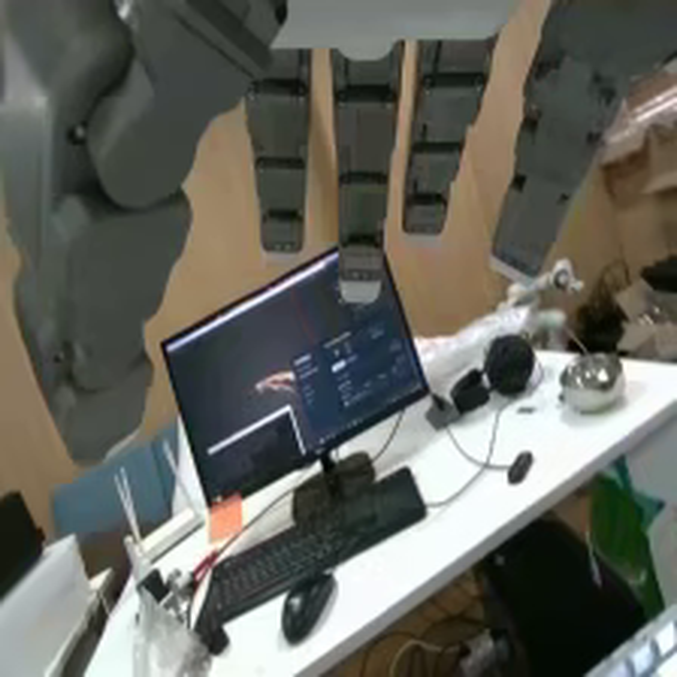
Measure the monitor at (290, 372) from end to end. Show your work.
True span ≈ 53.8 cm
Endpoints: (188, 428), (403, 311)
Span in pixels = √((403 - 188)² + (428 - 311)²) = 245 px
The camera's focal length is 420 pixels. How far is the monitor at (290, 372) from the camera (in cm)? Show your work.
Depth = focal length × true span / span in pixels = 420 × 53.8 / 245 = 92.2 cm
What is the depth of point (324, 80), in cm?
254.8
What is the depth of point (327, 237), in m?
2.716
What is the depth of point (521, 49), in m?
3.005
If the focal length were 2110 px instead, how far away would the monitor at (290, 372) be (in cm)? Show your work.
Depth = focal length × true span / span in pixels = 2110 × 53.8 / 245 = 463.3 cm
